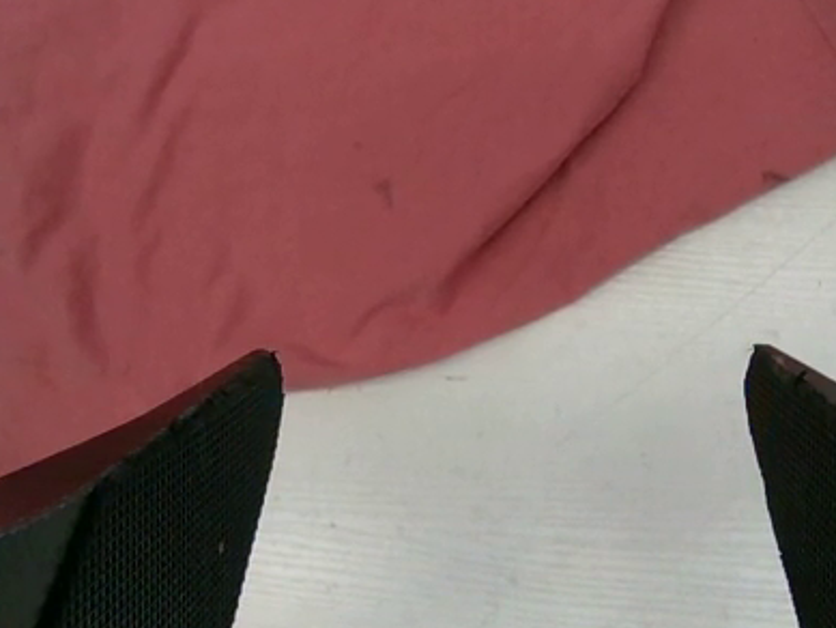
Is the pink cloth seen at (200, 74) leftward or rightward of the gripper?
Left
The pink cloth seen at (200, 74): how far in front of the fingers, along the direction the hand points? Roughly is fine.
About 28 cm
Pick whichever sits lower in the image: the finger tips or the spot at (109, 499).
The spot at (109, 499)
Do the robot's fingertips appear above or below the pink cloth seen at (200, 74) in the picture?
Below
